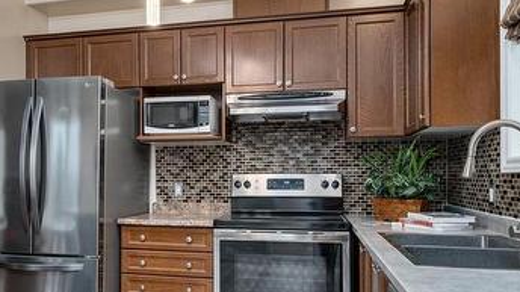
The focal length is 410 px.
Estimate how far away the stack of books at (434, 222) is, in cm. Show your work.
Edges: (401, 221), (476, 221)
Real size ≈ 37.4 cm
Size in the image = 476 - 401 = 75 px
Distance = focal length × real size / size in the image = 410 × 37.4 / 75 = 204.5 cm
